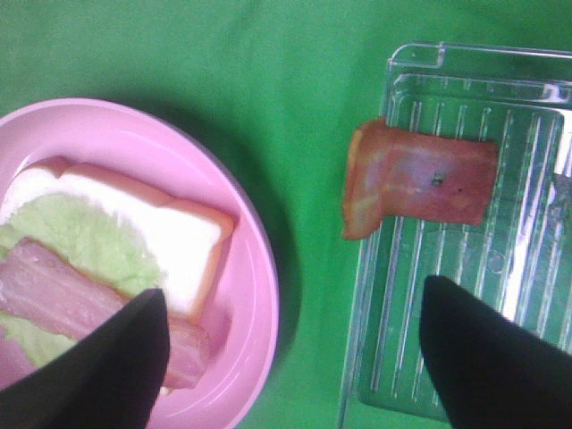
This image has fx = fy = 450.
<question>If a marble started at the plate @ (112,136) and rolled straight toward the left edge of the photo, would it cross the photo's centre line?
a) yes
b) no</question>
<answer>b) no</answer>
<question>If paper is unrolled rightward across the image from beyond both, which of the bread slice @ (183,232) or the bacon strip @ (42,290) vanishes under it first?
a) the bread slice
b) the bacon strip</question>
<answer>b) the bacon strip</answer>
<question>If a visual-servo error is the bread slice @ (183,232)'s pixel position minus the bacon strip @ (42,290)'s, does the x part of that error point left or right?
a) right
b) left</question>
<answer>a) right</answer>
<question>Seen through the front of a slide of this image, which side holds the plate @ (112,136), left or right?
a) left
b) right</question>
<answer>a) left</answer>
